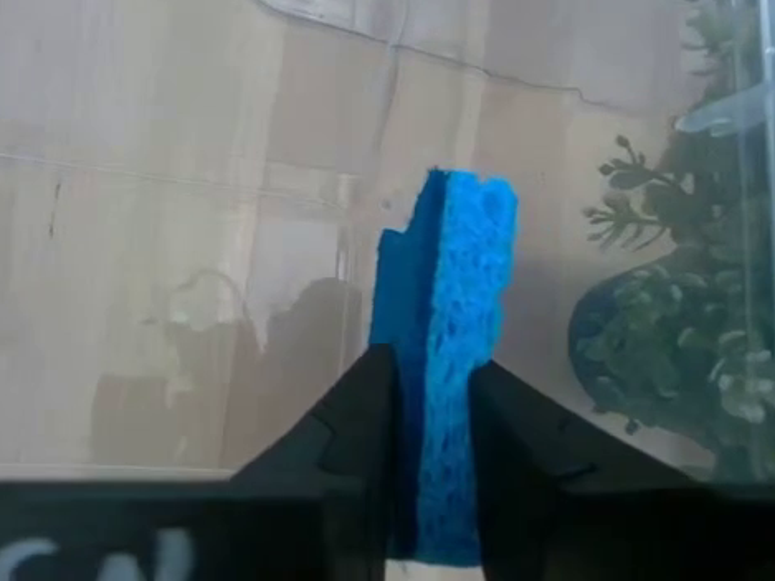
- how far is the blue sponge near (445, 261) off the gripper centerline, left or right?
- right 0.4 centimeters
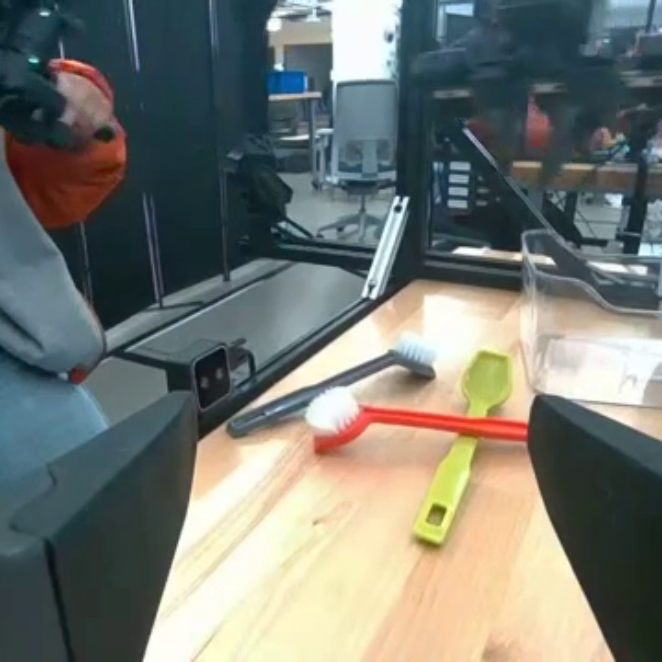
- how far is the handle near (256, 420) off the gripper centerline, left or right?
- left 5.1 centimeters
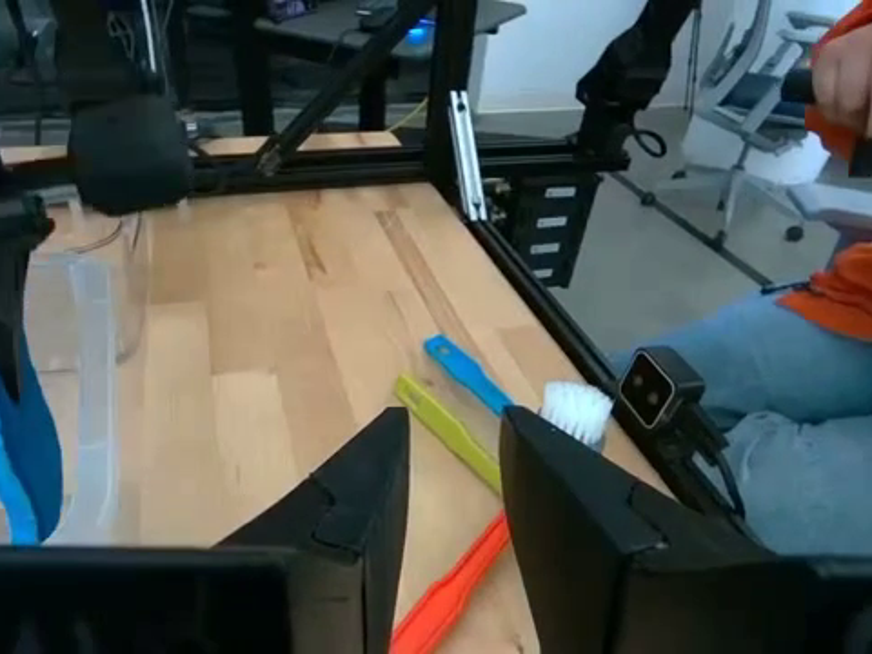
- how far is the blue sponge near (11, 435) off the gripper centerline, left or right?
- left 17.0 centimeters
